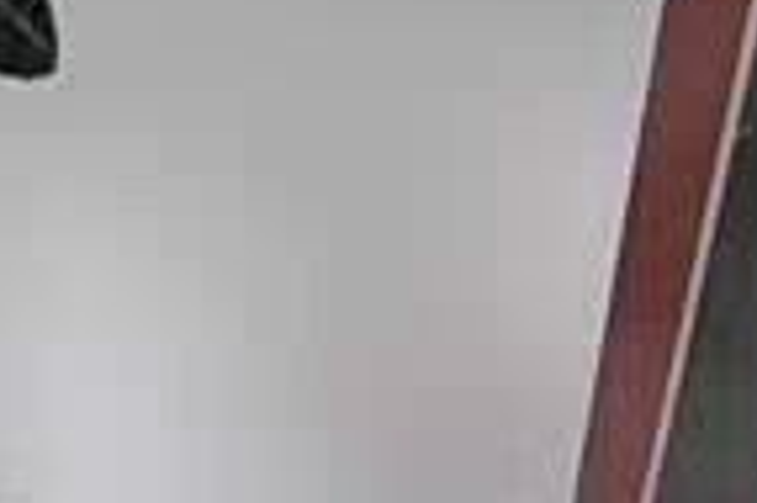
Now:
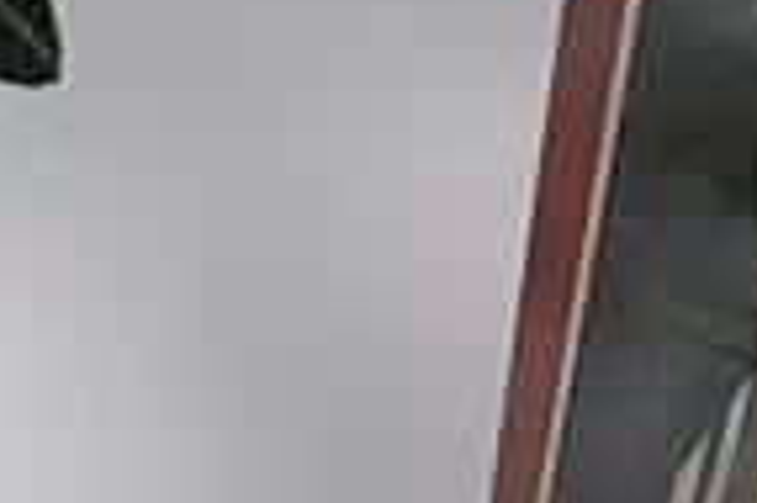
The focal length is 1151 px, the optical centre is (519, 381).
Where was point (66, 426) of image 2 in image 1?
[147, 425]
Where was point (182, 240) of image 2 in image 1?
[266, 254]
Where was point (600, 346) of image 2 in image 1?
[706, 377]
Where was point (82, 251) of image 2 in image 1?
[168, 260]
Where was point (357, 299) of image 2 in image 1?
[438, 317]
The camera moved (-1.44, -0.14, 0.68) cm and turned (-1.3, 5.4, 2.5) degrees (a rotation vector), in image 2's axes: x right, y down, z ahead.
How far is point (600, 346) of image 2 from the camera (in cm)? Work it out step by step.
Match in image 1: (706, 377)
Lens distortion: small
With the camera's turn undone = (706, 377) rotated by (1.3, -5.4, -2.5) degrees = (595, 345)
Parallax in x = 595 - 600 = -5 px, too small to triangulate
Depth by eye: about 387.6 cm
